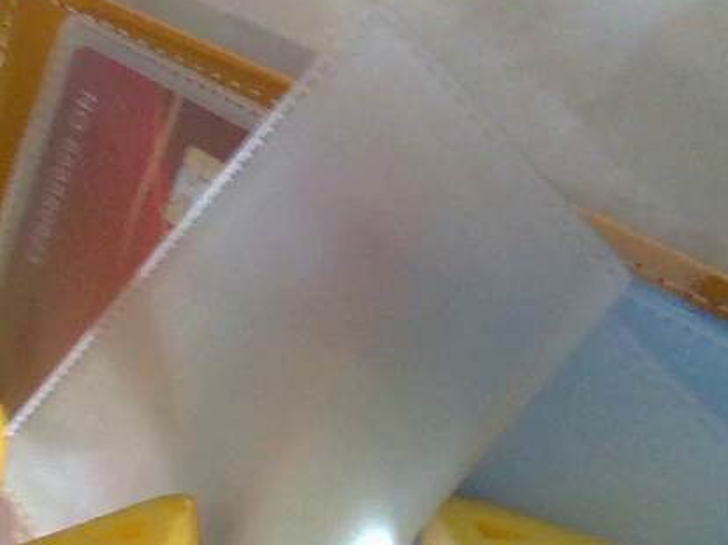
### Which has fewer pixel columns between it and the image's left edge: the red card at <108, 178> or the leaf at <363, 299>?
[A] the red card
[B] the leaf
[A] the red card

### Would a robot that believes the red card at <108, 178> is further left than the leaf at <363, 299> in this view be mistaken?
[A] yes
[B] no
[B] no

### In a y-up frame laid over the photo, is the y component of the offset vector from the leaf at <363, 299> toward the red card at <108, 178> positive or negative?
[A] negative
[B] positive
[B] positive

